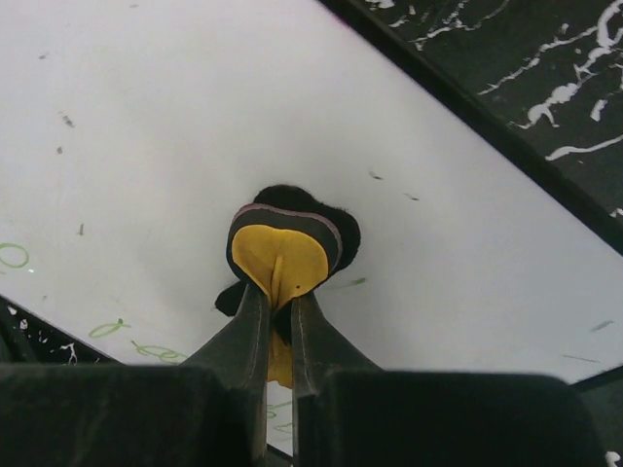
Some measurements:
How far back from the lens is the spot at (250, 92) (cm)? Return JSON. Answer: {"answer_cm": 12.0}
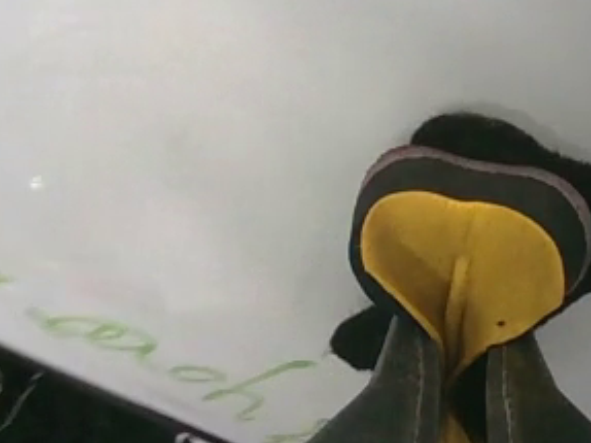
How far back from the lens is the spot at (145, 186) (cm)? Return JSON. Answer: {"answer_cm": 17.7}
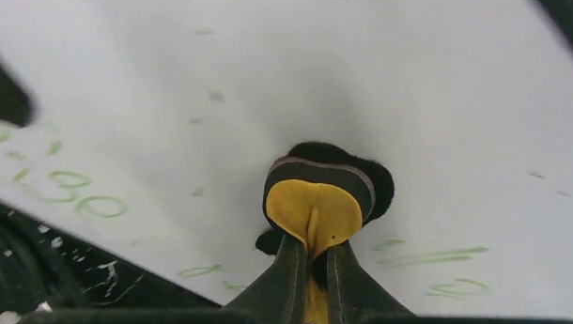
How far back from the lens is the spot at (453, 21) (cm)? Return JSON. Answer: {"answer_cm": 9.6}
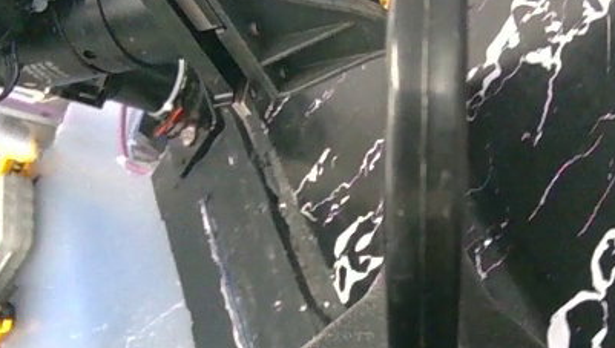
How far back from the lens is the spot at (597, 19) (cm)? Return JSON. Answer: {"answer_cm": 30.9}
